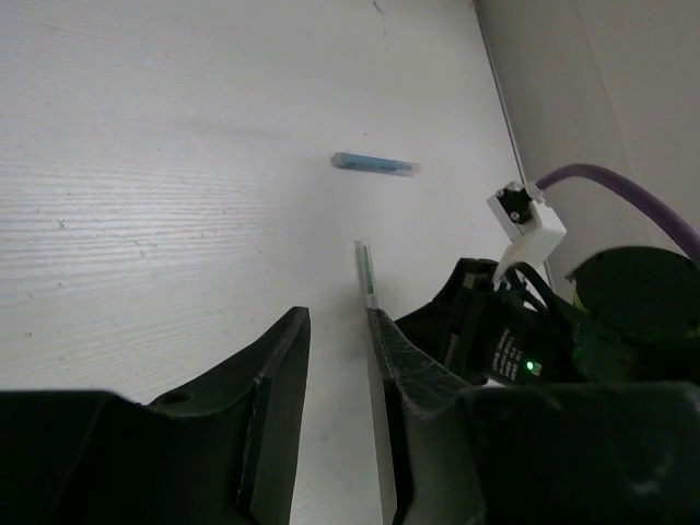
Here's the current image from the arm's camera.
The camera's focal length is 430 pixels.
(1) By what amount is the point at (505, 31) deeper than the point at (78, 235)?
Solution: 484 mm
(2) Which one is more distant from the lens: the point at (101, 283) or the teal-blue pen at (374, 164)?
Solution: the teal-blue pen at (374, 164)
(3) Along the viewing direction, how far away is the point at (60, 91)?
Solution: 251 mm
